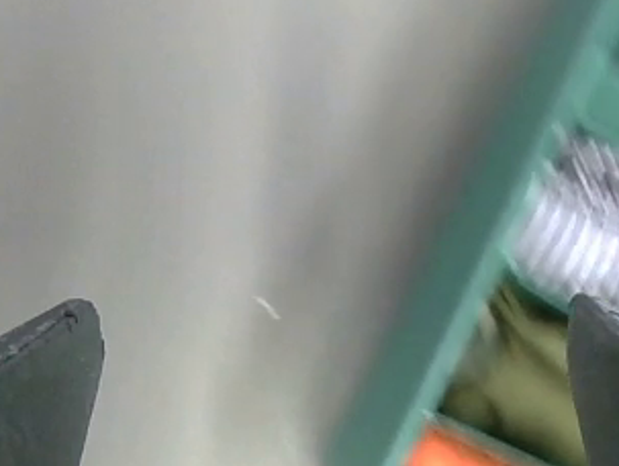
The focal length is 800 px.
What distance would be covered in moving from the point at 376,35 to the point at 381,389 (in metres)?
0.149

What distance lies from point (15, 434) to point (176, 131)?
0.223 m

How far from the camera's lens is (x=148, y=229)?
0.321 metres

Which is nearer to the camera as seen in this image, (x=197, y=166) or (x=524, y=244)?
(x=524, y=244)

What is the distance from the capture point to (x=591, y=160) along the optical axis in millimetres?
298

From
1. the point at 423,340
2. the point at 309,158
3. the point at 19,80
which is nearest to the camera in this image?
the point at 423,340

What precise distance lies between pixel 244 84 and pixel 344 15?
0.053 m

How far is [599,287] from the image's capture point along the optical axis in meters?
0.300

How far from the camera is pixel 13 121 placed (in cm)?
30.9

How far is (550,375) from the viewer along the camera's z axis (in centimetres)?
29.5

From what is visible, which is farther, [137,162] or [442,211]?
[442,211]

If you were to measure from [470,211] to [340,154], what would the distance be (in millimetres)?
61

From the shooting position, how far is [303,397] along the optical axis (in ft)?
1.105

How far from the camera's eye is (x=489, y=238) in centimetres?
26.9

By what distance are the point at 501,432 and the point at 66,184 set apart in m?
0.193

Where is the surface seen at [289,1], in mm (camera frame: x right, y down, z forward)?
(-9, -97, 332)

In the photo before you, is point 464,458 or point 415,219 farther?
point 415,219

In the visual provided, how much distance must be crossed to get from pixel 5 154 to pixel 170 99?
0.067 m

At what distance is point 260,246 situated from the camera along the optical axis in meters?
0.332

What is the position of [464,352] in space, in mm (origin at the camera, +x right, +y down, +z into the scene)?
(57, 44, 293)

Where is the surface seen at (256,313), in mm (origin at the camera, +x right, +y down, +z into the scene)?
(-22, 33, 332)

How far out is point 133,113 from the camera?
12.56 inches

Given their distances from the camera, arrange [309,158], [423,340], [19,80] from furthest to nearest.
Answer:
[309,158], [19,80], [423,340]
